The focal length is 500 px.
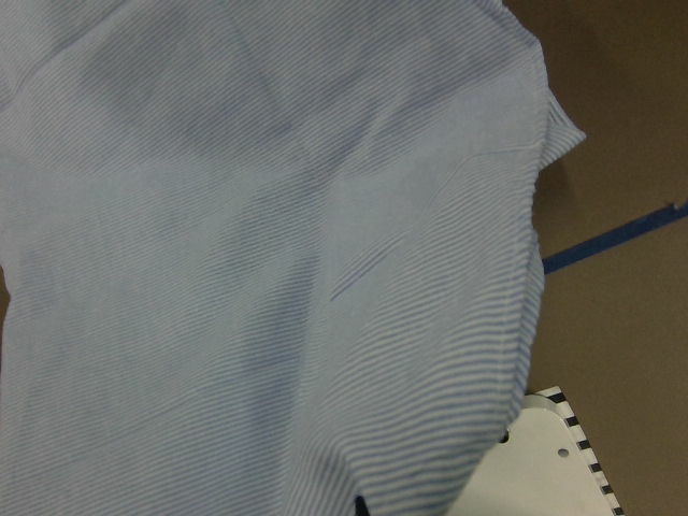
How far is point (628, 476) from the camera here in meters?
0.332

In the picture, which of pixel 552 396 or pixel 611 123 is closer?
pixel 611 123

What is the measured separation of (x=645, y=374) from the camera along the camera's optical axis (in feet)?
1.018

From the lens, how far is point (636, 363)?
31.0 centimetres

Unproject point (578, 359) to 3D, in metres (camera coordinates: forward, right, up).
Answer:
(0.318, 0.149, -0.066)

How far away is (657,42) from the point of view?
259 mm

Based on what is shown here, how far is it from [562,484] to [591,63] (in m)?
0.267

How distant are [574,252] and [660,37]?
12.2cm

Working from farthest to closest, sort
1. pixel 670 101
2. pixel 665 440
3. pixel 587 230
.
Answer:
1. pixel 665 440
2. pixel 587 230
3. pixel 670 101

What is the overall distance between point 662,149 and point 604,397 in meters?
0.157

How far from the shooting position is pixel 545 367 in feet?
1.062

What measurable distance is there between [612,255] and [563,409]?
108 millimetres

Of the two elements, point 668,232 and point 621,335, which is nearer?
point 668,232

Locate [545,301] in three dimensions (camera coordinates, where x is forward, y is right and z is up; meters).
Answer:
(0.313, 0.126, -0.028)

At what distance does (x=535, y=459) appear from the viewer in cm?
33.5

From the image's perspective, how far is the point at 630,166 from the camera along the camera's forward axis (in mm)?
279

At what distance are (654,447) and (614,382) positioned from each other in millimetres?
54

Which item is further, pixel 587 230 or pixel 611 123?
pixel 587 230

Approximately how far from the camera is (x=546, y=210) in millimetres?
297

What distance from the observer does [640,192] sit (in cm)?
28.2

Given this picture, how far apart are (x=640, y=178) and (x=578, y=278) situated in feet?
0.219

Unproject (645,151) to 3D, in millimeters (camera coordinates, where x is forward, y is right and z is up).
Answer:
(276, 167, 59)

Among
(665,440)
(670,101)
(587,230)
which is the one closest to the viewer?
(670,101)
